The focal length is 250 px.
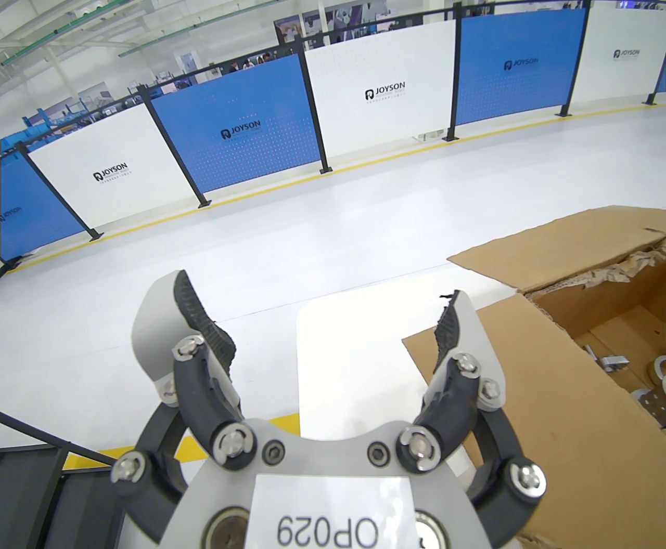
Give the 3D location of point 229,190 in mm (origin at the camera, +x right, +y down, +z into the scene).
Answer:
(-1032, -994, 2754)

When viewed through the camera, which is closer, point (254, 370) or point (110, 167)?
point (254, 370)

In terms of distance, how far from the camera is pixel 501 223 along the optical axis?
1.549 meters

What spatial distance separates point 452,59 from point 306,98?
144.3cm

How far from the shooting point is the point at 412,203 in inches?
75.68

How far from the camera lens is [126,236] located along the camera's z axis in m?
2.515

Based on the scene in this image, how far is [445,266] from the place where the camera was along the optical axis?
1.365m

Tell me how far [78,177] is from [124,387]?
2.424 meters

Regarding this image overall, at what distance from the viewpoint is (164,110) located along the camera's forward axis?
85.32 inches

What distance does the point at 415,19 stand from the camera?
2.048 meters

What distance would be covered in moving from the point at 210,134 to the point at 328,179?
1.220m

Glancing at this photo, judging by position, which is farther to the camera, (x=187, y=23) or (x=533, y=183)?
(x=187, y=23)

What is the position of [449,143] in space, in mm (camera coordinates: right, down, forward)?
(1377, -1475, 2636)

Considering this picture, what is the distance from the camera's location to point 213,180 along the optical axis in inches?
102.86

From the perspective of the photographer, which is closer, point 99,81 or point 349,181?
point 349,181

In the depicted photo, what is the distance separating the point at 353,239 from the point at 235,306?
2.913 ft

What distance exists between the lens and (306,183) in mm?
2594
